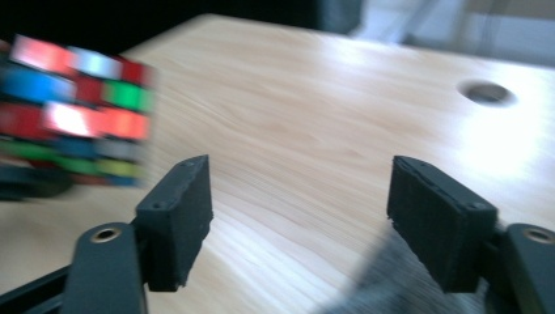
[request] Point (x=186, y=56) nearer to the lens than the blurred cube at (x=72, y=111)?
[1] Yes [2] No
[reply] [2] No
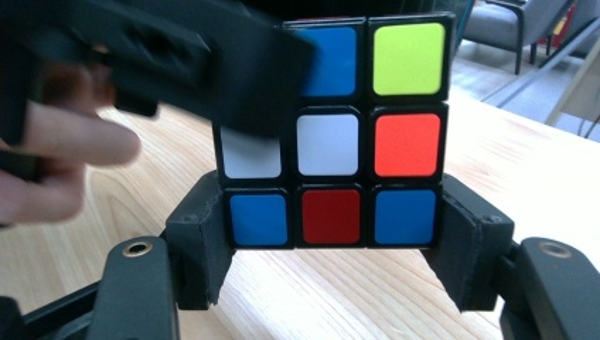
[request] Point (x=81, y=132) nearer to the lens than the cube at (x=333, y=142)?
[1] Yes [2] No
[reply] [2] No
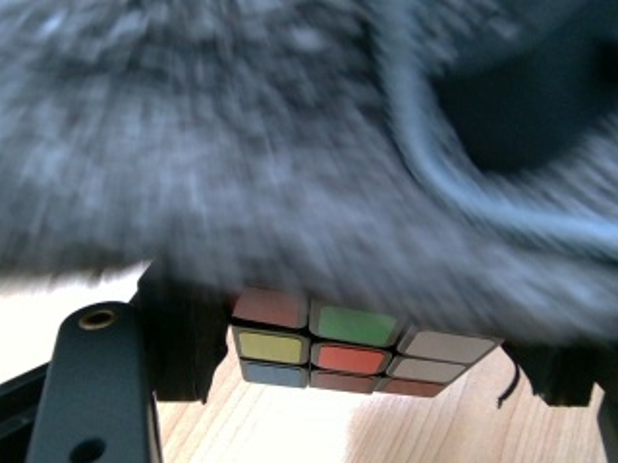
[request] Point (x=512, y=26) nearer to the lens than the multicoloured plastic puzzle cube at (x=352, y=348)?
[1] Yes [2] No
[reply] [1] Yes
